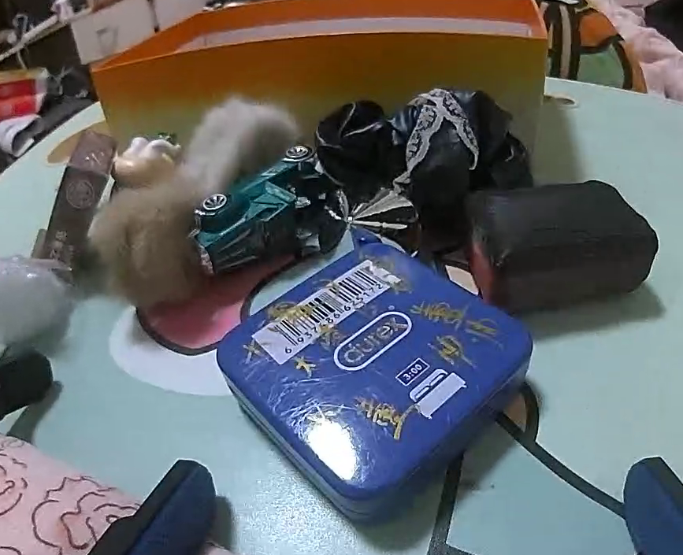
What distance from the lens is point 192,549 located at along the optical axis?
9.2cm

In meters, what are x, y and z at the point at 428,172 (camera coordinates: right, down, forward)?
(0.029, -0.036, 0.161)

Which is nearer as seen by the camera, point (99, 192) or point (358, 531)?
point (358, 531)

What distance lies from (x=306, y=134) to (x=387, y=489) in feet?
0.54

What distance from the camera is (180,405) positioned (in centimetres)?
14.1

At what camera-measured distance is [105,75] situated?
0.750 ft

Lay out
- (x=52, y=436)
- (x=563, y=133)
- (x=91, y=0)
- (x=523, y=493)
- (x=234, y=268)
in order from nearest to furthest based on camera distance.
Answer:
(x=523, y=493)
(x=52, y=436)
(x=234, y=268)
(x=563, y=133)
(x=91, y=0)

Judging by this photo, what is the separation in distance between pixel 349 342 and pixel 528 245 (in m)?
0.06

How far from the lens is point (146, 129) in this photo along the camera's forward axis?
242 millimetres

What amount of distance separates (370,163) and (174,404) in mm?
105

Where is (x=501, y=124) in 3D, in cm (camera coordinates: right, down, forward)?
(5.6, -5.7, 16.4)

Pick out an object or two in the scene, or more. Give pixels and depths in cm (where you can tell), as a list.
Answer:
- black pouch [562,246]: 13.4 cm
- black lace scrunchie [428,145]
- green toy car [254,214]: 17.0 cm
- blue tin [378,355]: 11.7 cm

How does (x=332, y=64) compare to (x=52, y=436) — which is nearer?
(x=52, y=436)

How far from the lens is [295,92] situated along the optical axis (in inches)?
8.20

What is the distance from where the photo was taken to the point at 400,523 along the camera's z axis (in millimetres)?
104

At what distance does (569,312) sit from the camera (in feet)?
0.48

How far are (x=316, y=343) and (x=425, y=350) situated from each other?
0.091ft

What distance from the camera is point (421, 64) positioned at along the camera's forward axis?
0.19 meters
